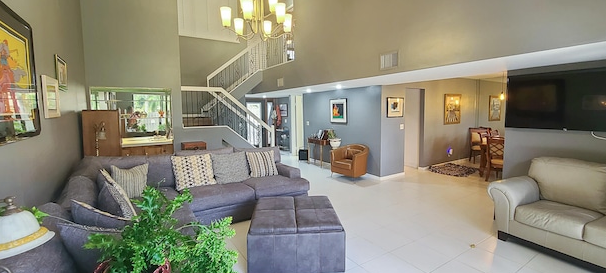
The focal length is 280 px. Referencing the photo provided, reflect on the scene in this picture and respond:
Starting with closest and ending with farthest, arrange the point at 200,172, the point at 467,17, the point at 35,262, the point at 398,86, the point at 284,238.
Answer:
the point at 35,262, the point at 284,238, the point at 467,17, the point at 200,172, the point at 398,86

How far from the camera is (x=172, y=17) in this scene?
5452 mm

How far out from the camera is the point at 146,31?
522 cm

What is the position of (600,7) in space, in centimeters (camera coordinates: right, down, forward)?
(244, -106, 228)

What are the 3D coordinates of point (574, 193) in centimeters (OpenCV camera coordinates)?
(301, 63, 311)

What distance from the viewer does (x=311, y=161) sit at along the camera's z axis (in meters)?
8.00

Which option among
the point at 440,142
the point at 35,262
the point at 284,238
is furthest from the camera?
the point at 440,142

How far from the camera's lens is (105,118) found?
421 centimetres

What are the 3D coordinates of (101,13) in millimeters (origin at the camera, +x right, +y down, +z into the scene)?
(-3489, -2131, 4760)

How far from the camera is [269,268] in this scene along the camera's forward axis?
2.55 m

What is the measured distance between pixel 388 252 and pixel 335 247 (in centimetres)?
76

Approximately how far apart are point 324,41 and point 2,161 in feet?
15.0

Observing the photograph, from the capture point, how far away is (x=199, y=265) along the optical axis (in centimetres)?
113

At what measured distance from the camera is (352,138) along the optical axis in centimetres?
658

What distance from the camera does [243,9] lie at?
3556 millimetres

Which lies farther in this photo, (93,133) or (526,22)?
(93,133)

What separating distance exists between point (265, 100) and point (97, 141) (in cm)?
619

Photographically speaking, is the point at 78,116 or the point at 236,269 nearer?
the point at 236,269

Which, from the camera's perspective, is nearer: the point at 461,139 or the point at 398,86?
the point at 398,86

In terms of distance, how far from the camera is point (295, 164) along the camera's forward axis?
7.75 metres

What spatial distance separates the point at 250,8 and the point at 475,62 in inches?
109

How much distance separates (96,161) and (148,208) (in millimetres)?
2902

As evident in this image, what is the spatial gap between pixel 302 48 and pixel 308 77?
2.14 ft
